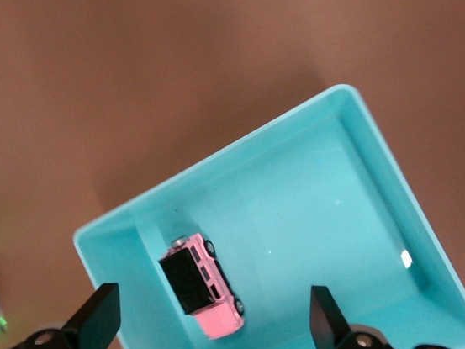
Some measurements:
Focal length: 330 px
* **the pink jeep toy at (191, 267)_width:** 6.0 centimetres
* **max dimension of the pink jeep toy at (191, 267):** 12.6 centimetres
